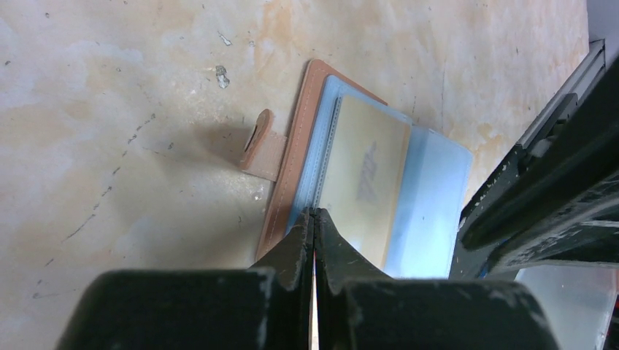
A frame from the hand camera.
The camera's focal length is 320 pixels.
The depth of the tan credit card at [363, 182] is 16.9 centimetres.
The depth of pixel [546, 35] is 36.5 centimetres.
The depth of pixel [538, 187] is 11.6 centimetres.
